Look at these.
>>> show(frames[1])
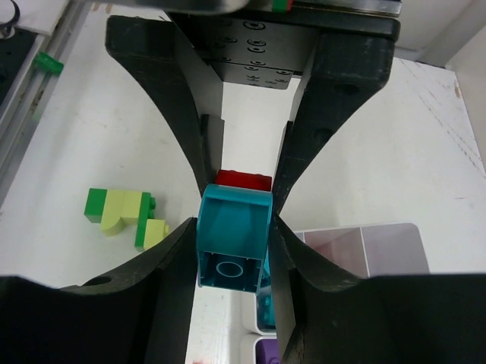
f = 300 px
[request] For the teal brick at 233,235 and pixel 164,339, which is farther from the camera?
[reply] teal brick at 233,235
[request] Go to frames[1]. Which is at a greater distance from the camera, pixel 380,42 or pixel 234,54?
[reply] pixel 234,54
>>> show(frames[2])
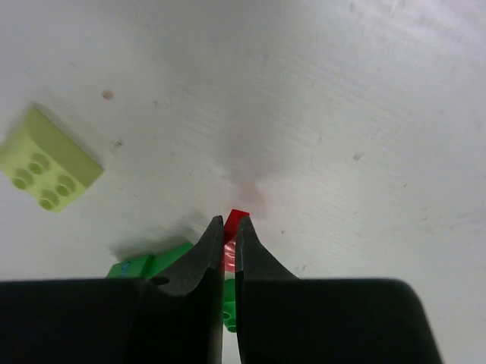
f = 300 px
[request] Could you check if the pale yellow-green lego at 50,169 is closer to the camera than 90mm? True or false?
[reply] false
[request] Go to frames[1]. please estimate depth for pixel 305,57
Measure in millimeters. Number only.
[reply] 111
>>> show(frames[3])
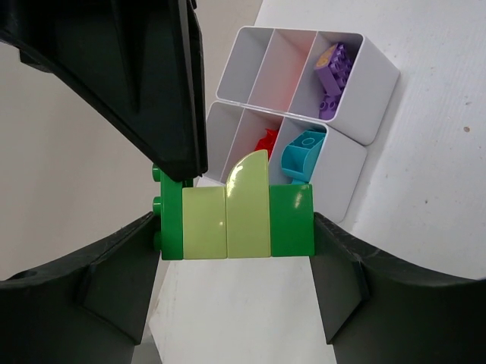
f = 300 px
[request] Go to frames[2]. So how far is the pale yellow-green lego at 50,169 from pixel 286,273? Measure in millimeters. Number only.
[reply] 136
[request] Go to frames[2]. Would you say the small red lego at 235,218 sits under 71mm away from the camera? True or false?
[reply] false
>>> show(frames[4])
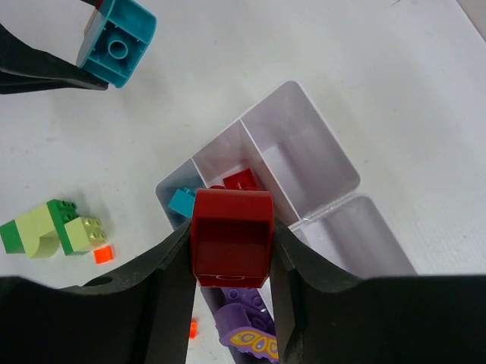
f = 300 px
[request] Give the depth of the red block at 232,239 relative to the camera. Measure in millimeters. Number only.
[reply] 121
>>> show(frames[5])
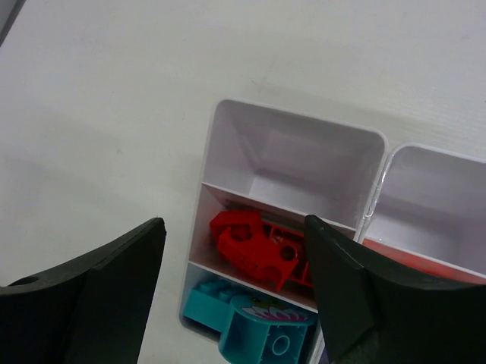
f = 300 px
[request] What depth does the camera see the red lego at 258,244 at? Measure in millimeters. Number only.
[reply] 193
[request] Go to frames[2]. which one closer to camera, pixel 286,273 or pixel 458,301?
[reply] pixel 286,273
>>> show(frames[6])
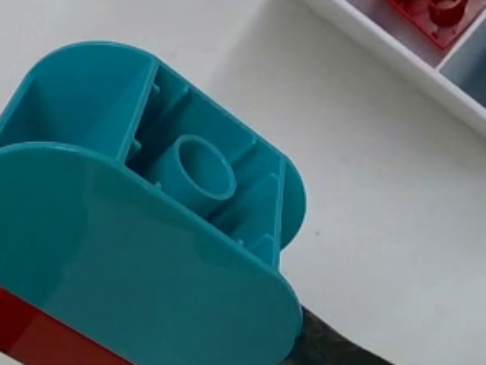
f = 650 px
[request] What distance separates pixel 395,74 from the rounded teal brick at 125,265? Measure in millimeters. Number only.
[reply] 212
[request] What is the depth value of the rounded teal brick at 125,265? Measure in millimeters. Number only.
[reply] 103
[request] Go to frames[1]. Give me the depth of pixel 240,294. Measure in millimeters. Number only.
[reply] 352
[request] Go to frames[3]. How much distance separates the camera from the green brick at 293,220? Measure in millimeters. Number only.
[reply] 127
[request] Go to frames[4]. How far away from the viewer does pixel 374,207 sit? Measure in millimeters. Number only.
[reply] 198
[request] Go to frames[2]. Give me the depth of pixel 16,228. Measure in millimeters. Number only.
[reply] 207
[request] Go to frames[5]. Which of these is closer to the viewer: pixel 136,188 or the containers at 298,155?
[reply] containers at 298,155
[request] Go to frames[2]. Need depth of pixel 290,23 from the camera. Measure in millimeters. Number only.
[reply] 123
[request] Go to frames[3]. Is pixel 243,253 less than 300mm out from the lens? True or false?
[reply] true
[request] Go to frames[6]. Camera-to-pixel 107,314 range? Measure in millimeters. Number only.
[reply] 111
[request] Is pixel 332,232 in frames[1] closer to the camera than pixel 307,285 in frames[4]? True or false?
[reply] false
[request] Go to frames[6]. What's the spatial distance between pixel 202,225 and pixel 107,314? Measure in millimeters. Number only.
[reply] 29
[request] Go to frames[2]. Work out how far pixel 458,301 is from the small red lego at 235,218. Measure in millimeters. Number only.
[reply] 179
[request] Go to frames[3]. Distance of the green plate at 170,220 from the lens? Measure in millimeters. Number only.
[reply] 128
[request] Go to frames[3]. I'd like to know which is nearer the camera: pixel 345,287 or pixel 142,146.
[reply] pixel 345,287
